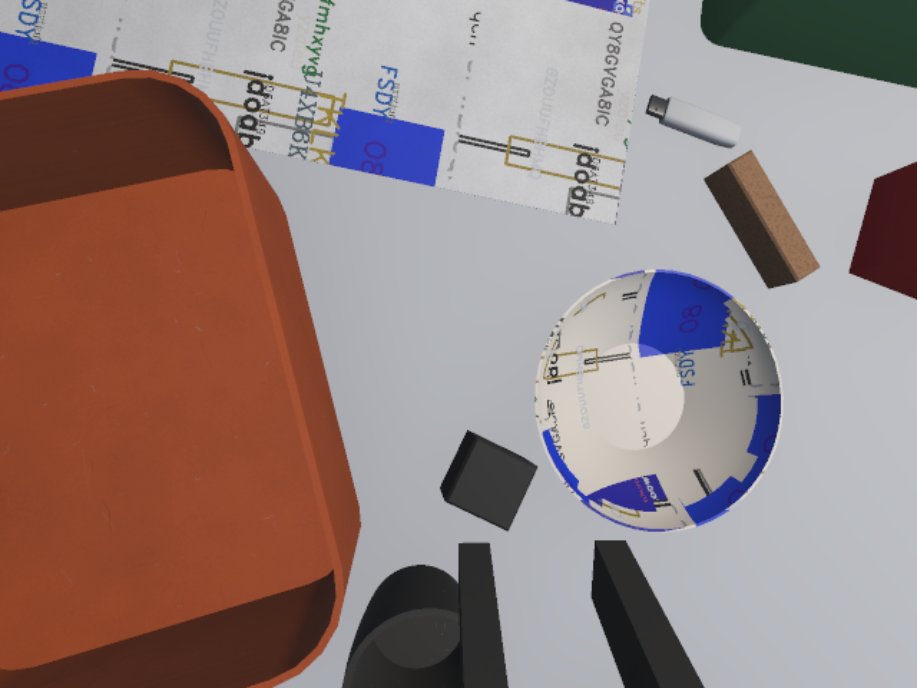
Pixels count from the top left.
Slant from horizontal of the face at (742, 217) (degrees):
90°
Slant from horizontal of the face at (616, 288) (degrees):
52°
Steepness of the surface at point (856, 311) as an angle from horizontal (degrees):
0°
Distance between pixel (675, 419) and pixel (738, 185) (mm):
94 millimetres
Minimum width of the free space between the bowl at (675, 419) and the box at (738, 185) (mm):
29 millimetres
